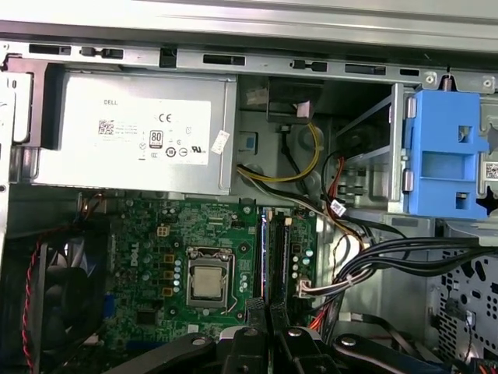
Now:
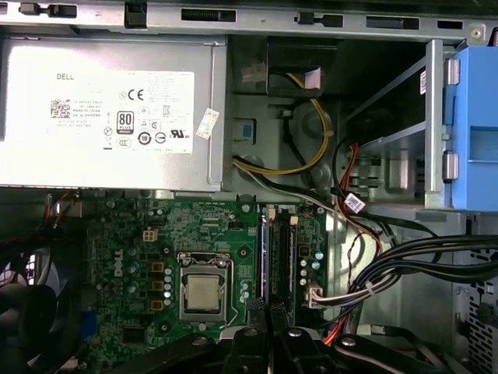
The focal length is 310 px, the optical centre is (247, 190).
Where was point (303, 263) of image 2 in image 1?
[295, 259]
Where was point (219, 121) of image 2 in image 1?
[229, 140]
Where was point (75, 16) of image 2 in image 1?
[121, 58]
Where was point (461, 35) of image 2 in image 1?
[418, 80]
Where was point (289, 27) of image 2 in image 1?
[285, 70]
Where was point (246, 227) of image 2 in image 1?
[246, 226]
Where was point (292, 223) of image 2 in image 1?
[286, 224]
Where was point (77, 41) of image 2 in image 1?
[120, 75]
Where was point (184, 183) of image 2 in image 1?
[201, 188]
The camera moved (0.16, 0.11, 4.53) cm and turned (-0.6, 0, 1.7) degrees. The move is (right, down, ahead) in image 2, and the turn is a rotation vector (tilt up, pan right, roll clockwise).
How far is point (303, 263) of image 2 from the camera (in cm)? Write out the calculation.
Match in image 1: (295, 259)
Lens distortion: small
Without the rotation = (295, 259) rotated by (0.6, 0, -1.7) degrees = (297, 254)
Parallax in y = 254 - 263 = -9 px, too small to triangulate
Estimated depth ≈ 28.9 cm
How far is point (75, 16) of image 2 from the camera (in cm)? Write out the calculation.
Match in image 1: (121, 58)
Lens distortion: small
Without the rotation = (121, 58) rotated by (0.6, 0, -1.7) degrees = (117, 58)
Parallax in x = 117 - 75 = 42 px
Pixels from centre = 117 - 247 = -130 px
Depth = (focal length × move right - pixels from centre × move ahead) / parallax = (310 × 0.16 - (-130) × 4.53) / 42 = (49.6 - (-588.9)) / 42 = 638.5 / 42 = 15.2 cm
